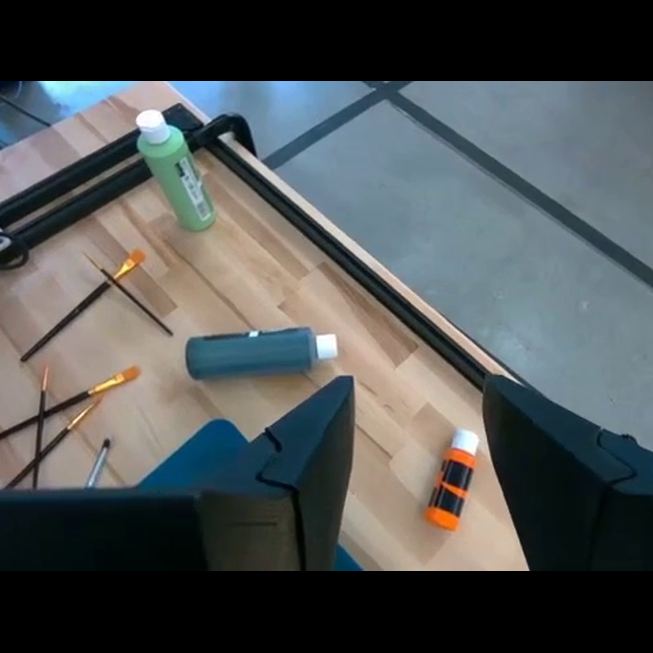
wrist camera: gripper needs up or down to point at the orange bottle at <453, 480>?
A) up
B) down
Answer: B)
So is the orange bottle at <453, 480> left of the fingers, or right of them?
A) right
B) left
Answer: A)
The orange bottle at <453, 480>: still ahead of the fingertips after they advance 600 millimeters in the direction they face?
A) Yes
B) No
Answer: B)
